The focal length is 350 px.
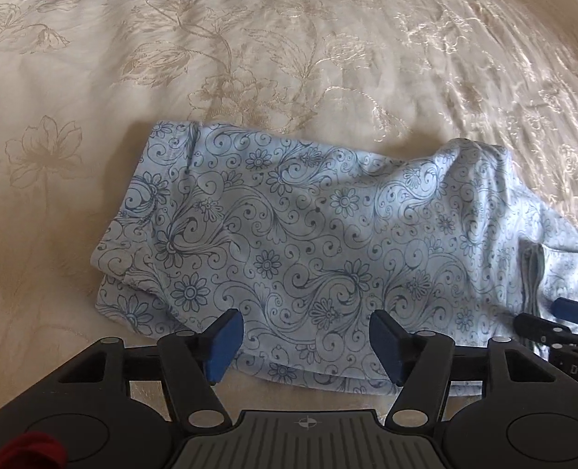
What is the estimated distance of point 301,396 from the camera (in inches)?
6.82

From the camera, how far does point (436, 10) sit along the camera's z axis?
399 millimetres

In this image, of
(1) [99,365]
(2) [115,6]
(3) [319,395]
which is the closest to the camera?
(1) [99,365]

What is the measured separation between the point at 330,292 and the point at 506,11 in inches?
30.72

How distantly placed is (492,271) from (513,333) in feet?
0.17

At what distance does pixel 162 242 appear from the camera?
18.6 centimetres

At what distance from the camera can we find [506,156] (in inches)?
9.75

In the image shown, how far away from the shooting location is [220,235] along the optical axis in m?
0.19

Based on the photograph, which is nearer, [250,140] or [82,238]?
[82,238]

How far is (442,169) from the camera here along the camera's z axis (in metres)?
0.24

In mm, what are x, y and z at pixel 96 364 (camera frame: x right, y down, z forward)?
(-55, 36, 82)

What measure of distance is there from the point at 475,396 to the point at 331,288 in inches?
4.81

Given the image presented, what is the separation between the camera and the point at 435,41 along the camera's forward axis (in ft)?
1.15

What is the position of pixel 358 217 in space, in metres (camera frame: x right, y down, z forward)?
(0.044, -0.011, 0.216)

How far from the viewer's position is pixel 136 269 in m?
0.16

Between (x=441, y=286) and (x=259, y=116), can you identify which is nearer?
(x=441, y=286)

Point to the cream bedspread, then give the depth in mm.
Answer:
[266, 45], 272 mm

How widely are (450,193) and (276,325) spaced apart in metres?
0.16
